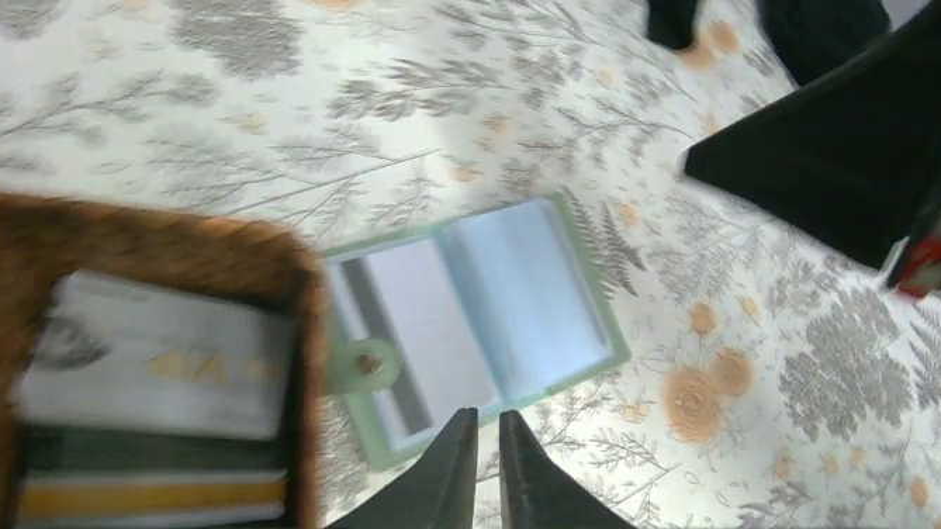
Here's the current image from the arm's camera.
If this photo were printed and then turned round through a half circle, which side would the white credit card at (x=158, y=359) be on, right or left?

right

Measuring x from the photo's centre, increasing to the left, is the white credit card at (x=158, y=359)'s horizontal error positive or negative?

positive

